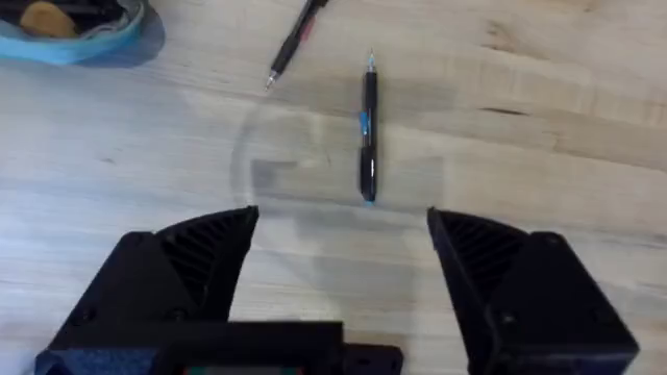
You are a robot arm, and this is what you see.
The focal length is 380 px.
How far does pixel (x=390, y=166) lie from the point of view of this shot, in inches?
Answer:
15.4in
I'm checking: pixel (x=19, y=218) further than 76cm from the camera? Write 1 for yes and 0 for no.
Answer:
0
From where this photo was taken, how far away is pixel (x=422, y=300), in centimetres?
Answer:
42.7cm
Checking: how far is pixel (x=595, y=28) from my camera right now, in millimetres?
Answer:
396mm
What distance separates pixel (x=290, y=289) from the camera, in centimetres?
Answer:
40.0cm
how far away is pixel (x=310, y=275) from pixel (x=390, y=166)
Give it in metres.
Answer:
0.142m
